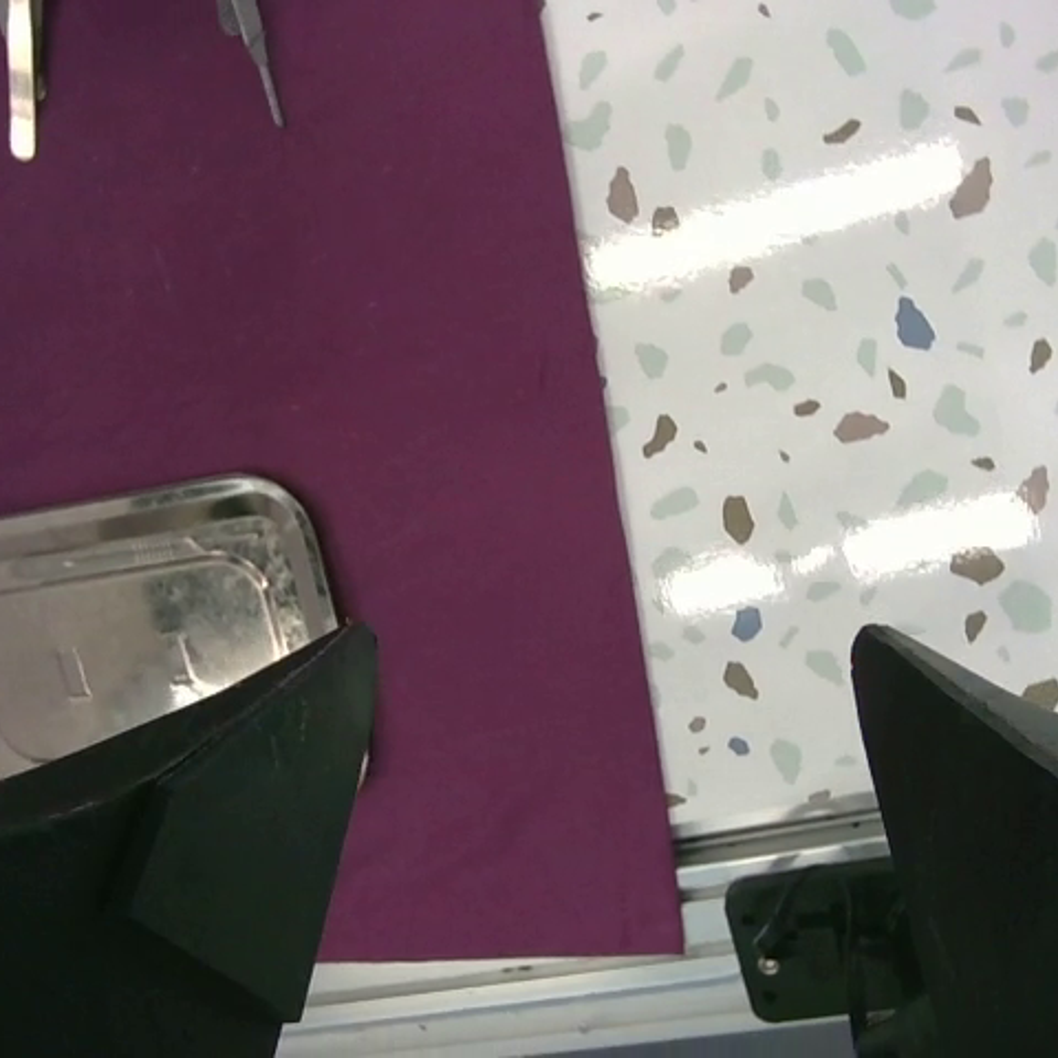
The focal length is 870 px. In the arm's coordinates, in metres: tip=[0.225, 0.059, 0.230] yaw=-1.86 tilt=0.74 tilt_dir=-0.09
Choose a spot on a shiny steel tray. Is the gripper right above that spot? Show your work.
Shiny steel tray: pixel (67, 627)
Going straight down, the gripper lands at: (713, 503)
Offset right in the picture ≈ -0.315 m
Offset up in the picture ≈ -0.068 m
Picture right, in the arm's axes = (cos(yaw), sin(yaw)) = (cos(-1.86), sin(-1.86)) = (-0.285, -0.958)
Picture up, in the arm's axes = (-sin(yaw), cos(yaw)) = (0.958, -0.285)
Move = offset right * picture right + offset up * picture up = -0.315 * (-0.285, -0.958) + (-0.068) * (0.958, -0.285) = (0.025, 0.321) m
New position = tip + move = (0.225, 0.059) + (0.025, 0.321) = (0.250, 0.380) m
Distance to move = sqrt(0.025^2 + 0.321^2) = 0.322 m
Lined up (within 0.02 m)? 0.322 >= 0.02, so no
